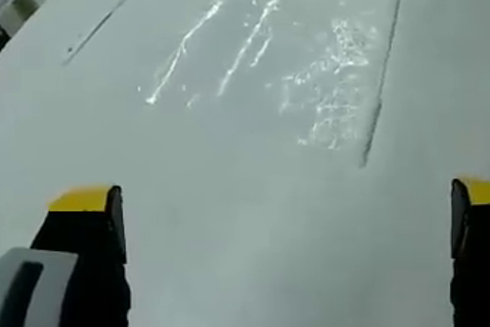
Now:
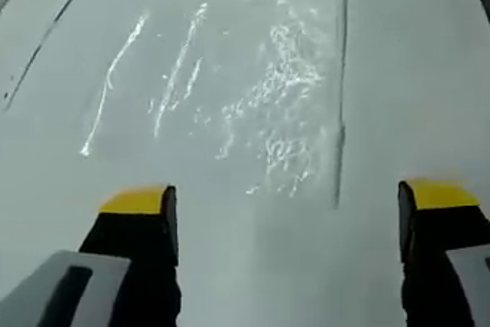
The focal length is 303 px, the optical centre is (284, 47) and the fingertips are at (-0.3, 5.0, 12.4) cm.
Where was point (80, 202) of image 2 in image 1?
[133, 145]
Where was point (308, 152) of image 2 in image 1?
[350, 118]
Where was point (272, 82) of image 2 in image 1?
[328, 62]
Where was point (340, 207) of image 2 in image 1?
[369, 163]
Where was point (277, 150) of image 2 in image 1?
[325, 113]
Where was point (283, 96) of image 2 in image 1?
[336, 73]
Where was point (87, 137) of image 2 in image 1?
[155, 89]
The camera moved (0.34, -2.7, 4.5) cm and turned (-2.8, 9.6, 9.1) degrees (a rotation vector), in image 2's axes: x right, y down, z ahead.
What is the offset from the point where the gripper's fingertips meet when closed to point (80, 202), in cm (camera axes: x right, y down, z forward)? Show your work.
In image 1: (133, 145)
Lens distortion: too large to triangulate
Depth ≈ 18.4 cm
Right of the camera ≈ -17.0 cm
Down from the camera ≈ 12.8 cm
From the fingertips = (right, down, depth) - fingertips = (-17.0, 12.8, 18.4) - (-0.3, 5.0, 12.4) = (-16.7, 7.8, 6.0) cm
Would closing now pinch that exact spot? no
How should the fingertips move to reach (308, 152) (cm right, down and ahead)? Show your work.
In image 1: (350, 118)
Lens distortion: small
With the camera's turn undone = (350, 118) rotated by (2.8, -9.6, -9.1) degrees = (307, 94)
Shift in y = 94 - 152 = -58 px
Pixels from centre = 94 - 47 = 47 px
Depth = (focal length * move down - pixels from centre * move ahead) / shift = (303 * (-2.7) - 47 * 4.5) / (-58) = (-818.1 - 211.5) / (-58) = -1029.6 / (-58) = 17.8 cm
Right of the camera ≈ 1.4 cm
Down from the camera ≈ 6.5 cm
From the fingertips = (right, down, depth) - fingertips = (1.4, 6.5, 17.8) - (-0.3, 5.0, 12.4) = (1.7, 1.5, 5.4) cm
Would closing now pinch that exact spot? no
